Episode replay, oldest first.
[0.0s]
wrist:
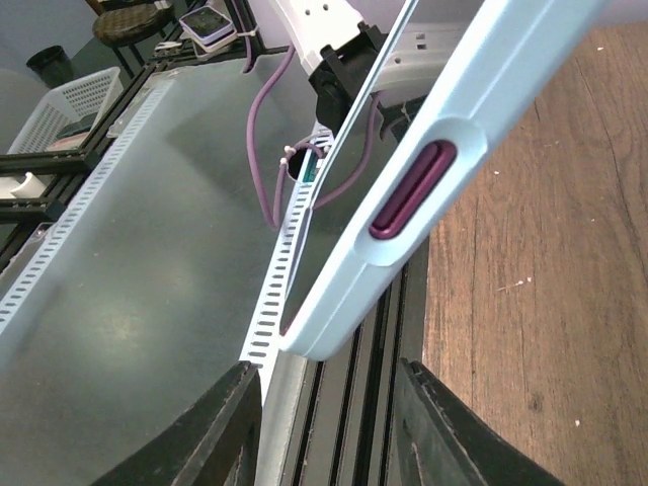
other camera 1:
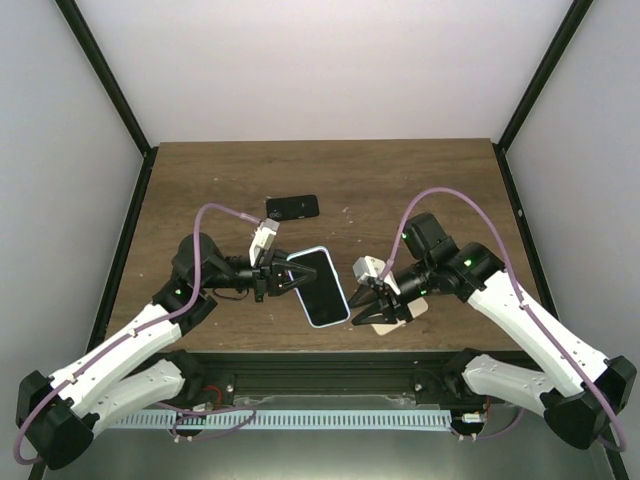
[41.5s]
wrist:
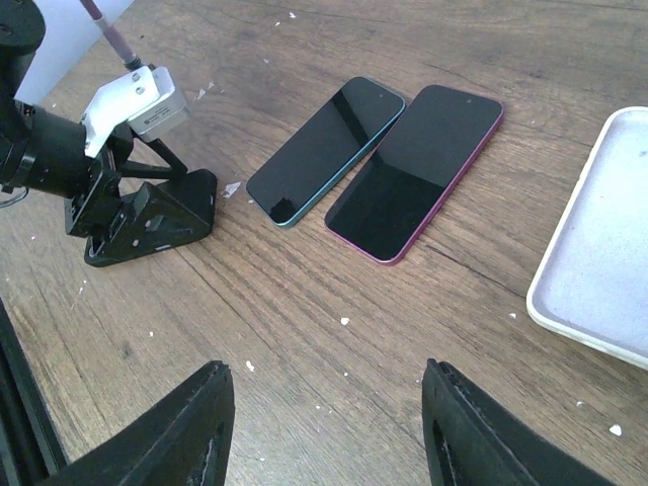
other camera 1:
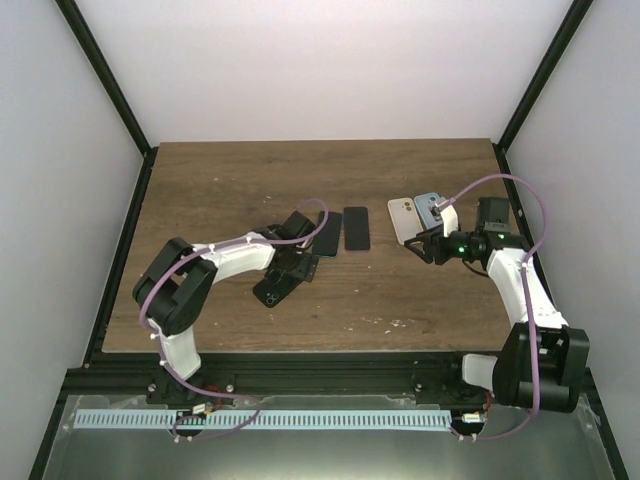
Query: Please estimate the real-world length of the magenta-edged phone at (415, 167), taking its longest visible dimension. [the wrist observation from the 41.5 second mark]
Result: Around 14.6 centimetres long.
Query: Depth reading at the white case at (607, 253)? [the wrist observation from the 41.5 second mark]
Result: 22.2 centimetres, roughly.
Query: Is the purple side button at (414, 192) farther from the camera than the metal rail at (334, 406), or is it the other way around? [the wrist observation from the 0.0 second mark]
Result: Probably the metal rail.
